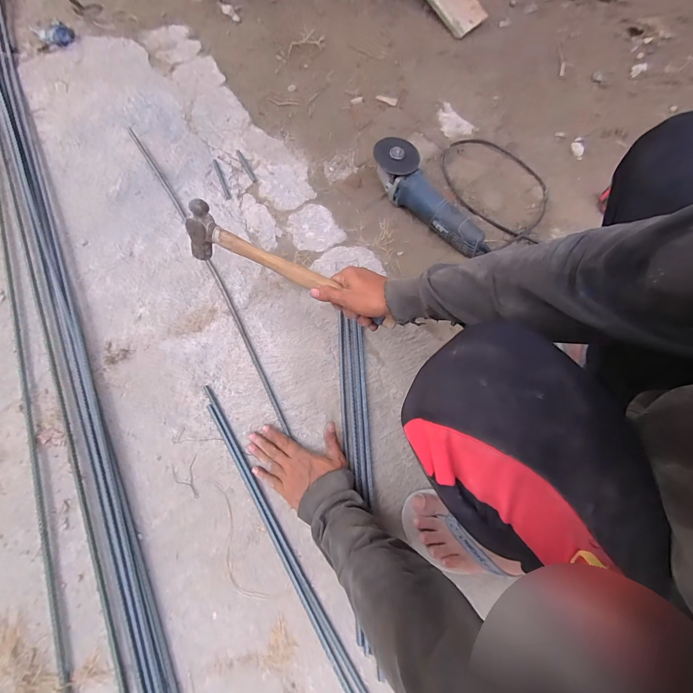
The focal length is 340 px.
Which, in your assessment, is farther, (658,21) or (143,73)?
(658,21)

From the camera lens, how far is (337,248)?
2.329 feet

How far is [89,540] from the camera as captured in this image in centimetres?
53.2

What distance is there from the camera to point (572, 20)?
1.049 metres

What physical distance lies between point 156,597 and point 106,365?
15.41 inches

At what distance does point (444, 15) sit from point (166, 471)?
4.515ft

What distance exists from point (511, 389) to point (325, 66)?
1.069 meters

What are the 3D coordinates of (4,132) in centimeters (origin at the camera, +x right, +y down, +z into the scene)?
(-79.5, -49.8, 78.5)

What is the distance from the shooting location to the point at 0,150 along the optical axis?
2.527 ft

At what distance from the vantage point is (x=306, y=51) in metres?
0.924

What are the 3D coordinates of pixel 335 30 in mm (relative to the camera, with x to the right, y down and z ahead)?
(-32, -927, 993)

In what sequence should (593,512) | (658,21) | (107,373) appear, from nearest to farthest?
(593,512) → (107,373) → (658,21)

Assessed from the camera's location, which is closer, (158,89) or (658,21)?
(158,89)

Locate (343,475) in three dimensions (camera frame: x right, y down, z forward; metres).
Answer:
(-0.005, 0.200, 0.525)

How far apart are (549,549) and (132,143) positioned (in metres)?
1.039

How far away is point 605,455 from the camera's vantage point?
0.212 metres

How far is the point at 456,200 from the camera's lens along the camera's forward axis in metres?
0.756

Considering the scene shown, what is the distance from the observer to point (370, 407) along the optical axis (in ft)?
1.985

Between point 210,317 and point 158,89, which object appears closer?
point 210,317

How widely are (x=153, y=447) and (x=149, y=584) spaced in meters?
0.200

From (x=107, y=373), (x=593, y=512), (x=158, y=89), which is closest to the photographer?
(x=593, y=512)

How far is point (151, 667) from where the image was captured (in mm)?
474

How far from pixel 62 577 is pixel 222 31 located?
130.4 cm
